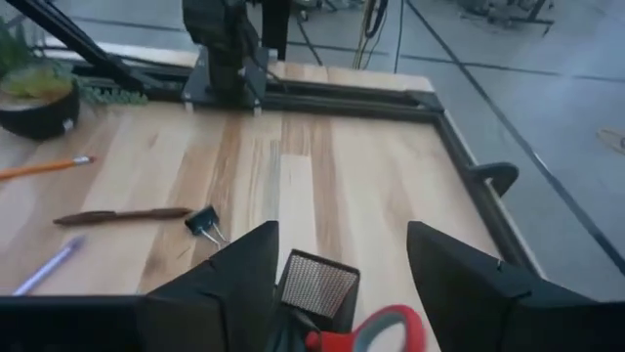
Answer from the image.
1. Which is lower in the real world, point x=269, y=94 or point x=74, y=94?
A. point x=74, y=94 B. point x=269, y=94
B
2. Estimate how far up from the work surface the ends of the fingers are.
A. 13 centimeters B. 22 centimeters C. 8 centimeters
B
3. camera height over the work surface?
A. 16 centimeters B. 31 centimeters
B
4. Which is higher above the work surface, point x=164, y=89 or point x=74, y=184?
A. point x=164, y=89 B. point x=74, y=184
A
